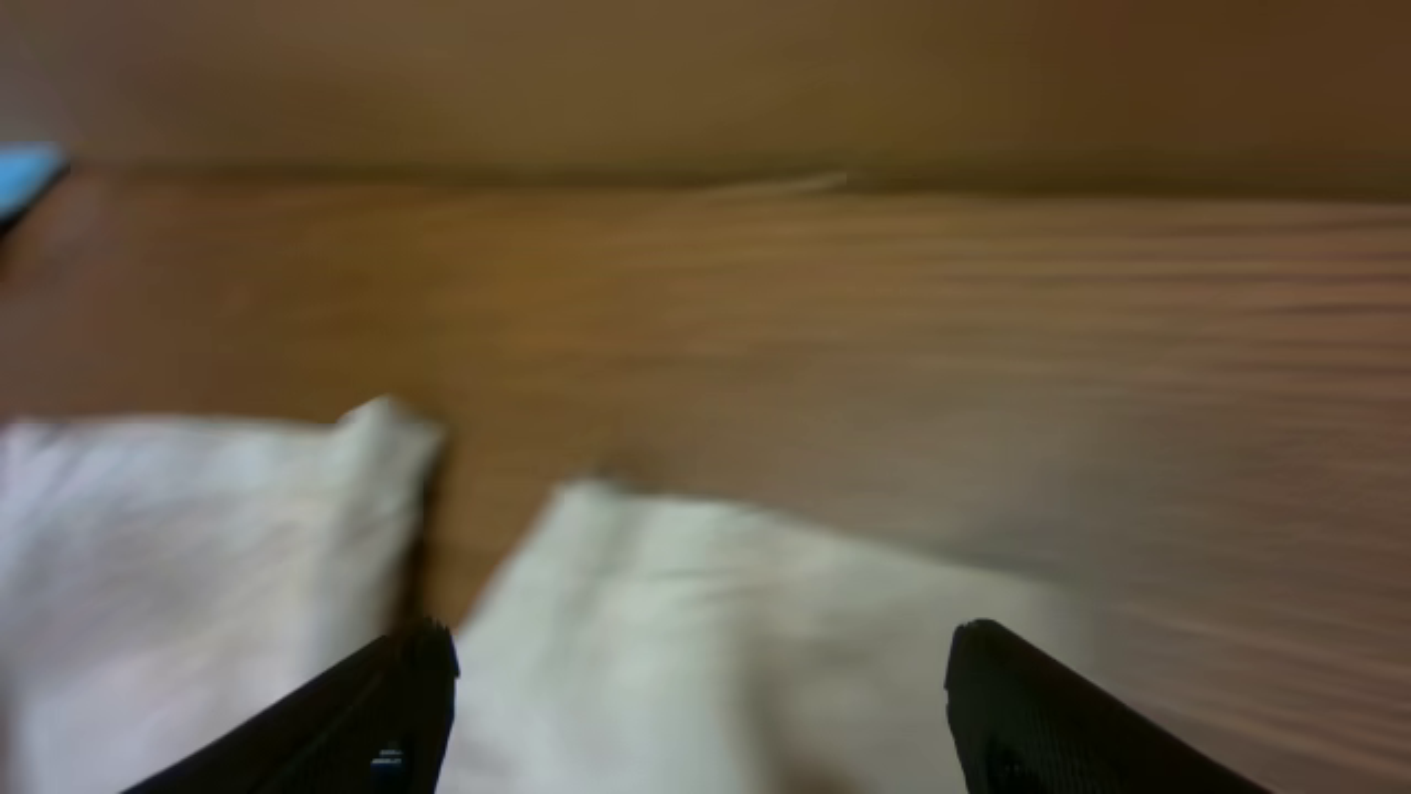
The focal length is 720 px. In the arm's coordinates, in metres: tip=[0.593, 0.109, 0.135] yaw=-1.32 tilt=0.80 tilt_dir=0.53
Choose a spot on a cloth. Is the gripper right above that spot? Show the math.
Cloth: pixel (702, 642)
Going straight down, the gripper lands at: (824, 649)
Error right in the image ~ -0.040 m
Error up in the image ~ 0.002 m
Image right, in the arm's axes = (cos(yaw), sin(yaw)) = (cos(-1.32), sin(-1.32)) = (0.248, -0.969)
Image up, in the arm's axes = (-sin(yaw), cos(yaw)) = (0.969, 0.248)
Move = error right * image right + error up * image up = -0.040 * (0.248, -0.969) + 0.002 * (0.969, 0.248) = (-0.008, 0.039) m
Goal = tip + move = (0.593, 0.109) + (-0.008, 0.039) = (0.585, 0.148) m
Length of the move = sqrt((-0.008)**2 + 0.039**2) = 0.040 m
Lined up (within 0.02 m)? 0.040 >= 0.02, so no
